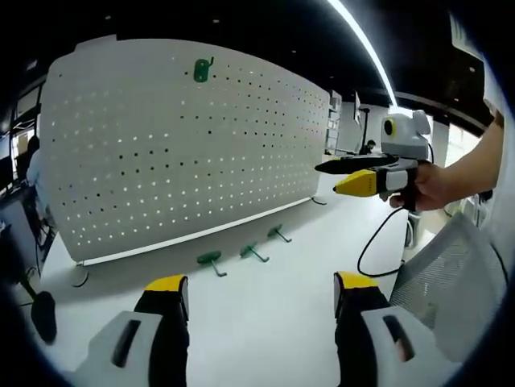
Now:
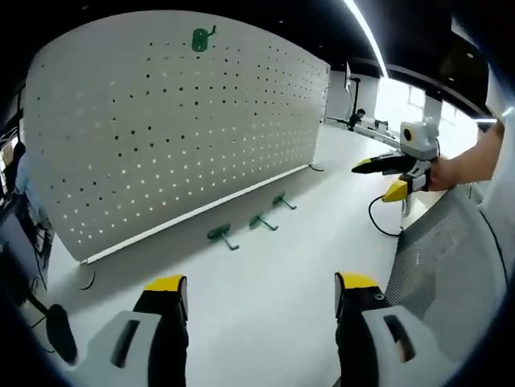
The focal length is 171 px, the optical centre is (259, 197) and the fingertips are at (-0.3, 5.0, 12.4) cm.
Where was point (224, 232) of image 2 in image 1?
[214, 259]
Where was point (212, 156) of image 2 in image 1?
[210, 184]
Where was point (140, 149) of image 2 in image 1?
[141, 171]
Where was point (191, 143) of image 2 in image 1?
[190, 170]
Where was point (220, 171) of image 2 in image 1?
[218, 199]
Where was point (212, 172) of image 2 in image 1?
[209, 199]
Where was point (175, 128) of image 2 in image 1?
[175, 154]
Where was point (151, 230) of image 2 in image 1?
[146, 247]
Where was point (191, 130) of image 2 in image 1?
[191, 157]
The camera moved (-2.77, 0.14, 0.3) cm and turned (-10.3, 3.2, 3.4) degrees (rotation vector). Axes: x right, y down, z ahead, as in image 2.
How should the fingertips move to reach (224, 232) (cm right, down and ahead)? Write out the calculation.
Same point in image 1: (214, 259)
Lens distortion: too large to triangulate
Depth by eye: about 28.3 cm
Right of the camera: about -6.0 cm
Down from the camera: about 6.0 cm
From the fingertips = (right, down, depth) - fingertips = (-6.0, 6.0, 28.3) - (-0.3, 5.0, 12.4) = (-5.7, 1.0, 15.9) cm
Would closing now pinch that exact spot? no
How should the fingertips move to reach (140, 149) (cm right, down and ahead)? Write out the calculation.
Same point in image 1: (141, 171)
Lens distortion: large, but it mostly cancels out here
Corrected for the turn = (141, 171) rotated by (10.3, -3.2, -3.4) degrees = (118, 145)
Parallax in x = 118 - 140 = -22 px
Pixels from centre = 118 - 259 = -141 px
Depth = (focal length * move right - pixels from centre * move ahead) / parallax = (171 * (-2.77) - (-141) * 0.3) / (-22) = (-473.67 - (-42.3)) / (-22) = -431.37 / (-22) = 19.6 cm
Right of the camera: about -17.3 cm
Down from the camera: about -6.9 cm
From the fingertips = (right, down, depth) - fingertips = (-17.3, -6.9, 19.6) - (-0.3, 5.0, 12.4) = (-17.0, -11.9, 7.2) cm
Would closing now pinch that exact spot? no
